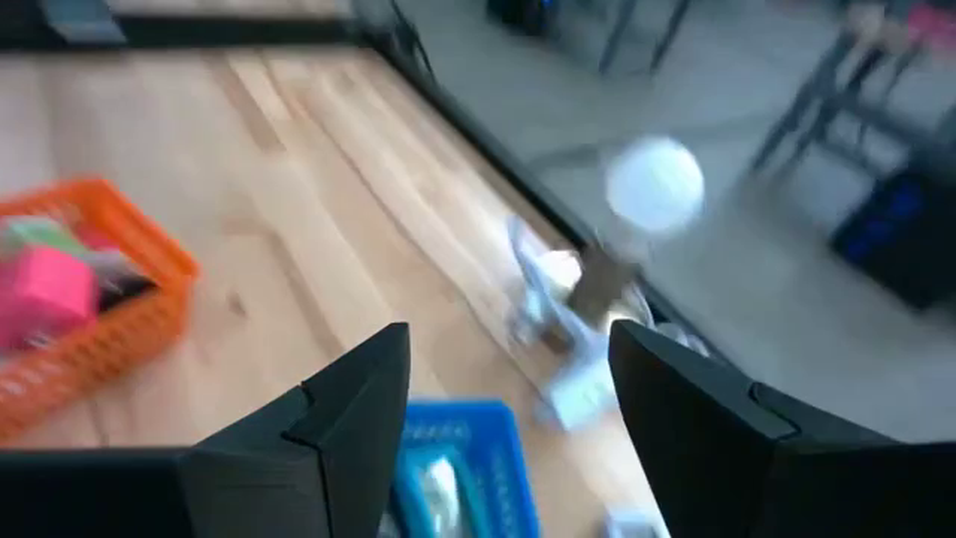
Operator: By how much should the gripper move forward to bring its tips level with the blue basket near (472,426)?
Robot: 0.105 meters
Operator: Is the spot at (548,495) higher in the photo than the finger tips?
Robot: No
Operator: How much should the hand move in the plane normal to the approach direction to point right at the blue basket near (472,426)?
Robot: Left by 0.012 meters / down by 0.107 meters
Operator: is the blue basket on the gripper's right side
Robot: No
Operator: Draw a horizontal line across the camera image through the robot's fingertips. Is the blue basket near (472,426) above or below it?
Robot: Below
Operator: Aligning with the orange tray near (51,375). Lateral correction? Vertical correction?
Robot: Left by 0.203 meters / down by 0.069 meters
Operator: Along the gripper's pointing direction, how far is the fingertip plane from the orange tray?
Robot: 0.091 meters
